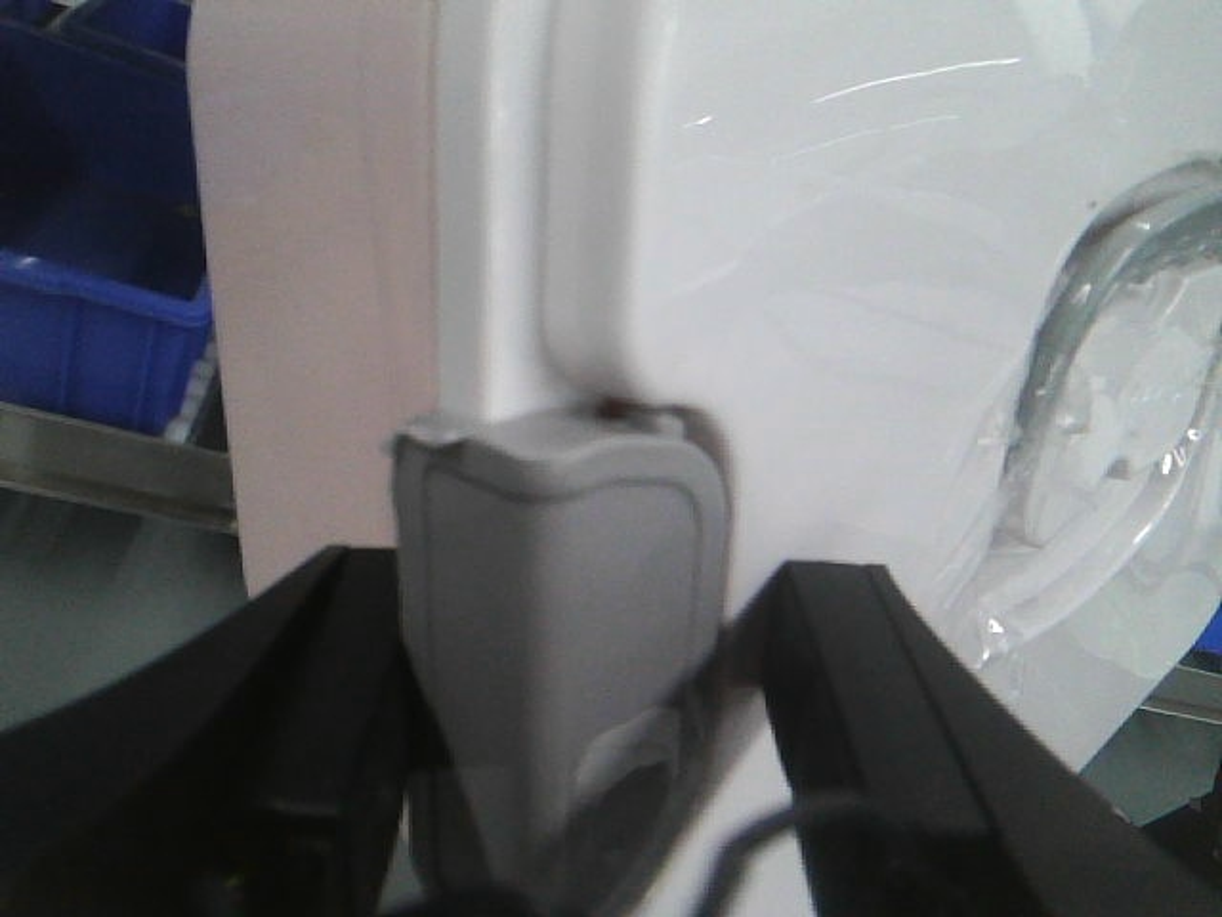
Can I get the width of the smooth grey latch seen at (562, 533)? I'd estimate 1.3 inches.
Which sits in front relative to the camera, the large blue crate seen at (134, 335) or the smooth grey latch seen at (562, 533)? The smooth grey latch is closest.
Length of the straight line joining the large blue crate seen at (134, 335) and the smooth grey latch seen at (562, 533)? My estimate is 29.4 inches.
